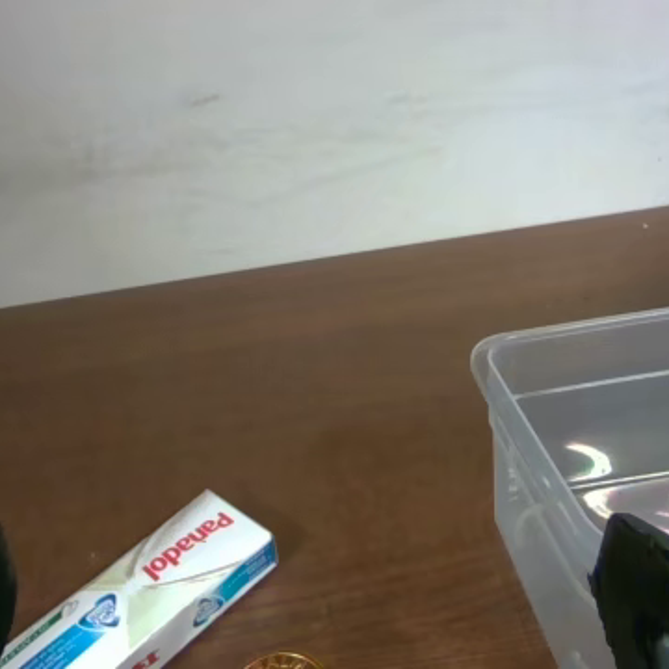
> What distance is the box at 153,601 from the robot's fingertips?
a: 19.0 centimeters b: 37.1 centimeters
a
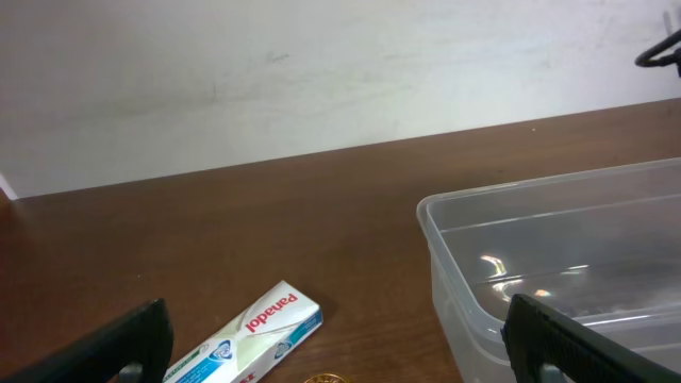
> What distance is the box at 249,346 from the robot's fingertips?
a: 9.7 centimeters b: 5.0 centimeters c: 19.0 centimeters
c
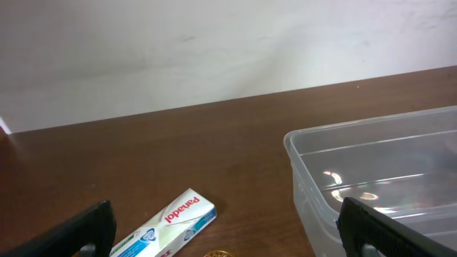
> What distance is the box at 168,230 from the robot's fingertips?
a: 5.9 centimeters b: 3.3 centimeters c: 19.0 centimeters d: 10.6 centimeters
c
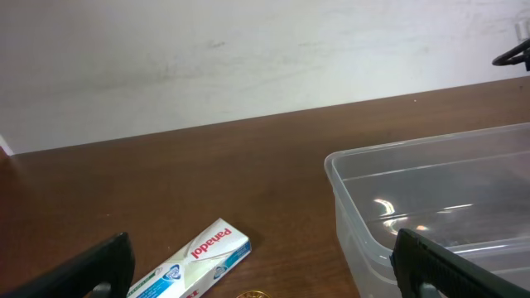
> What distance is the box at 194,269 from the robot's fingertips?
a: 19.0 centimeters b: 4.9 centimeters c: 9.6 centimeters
a
